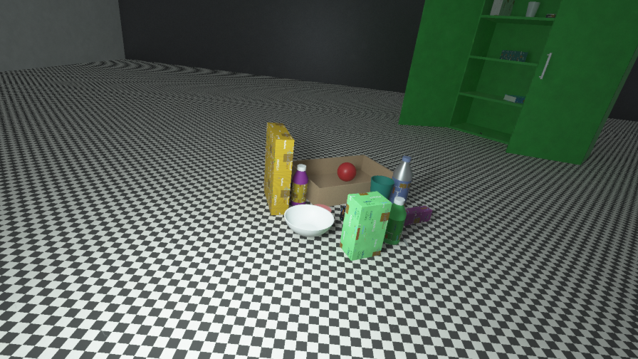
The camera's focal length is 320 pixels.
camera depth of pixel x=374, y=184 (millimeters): 1106
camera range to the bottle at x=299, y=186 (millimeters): 1076
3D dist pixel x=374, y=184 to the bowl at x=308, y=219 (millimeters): 266
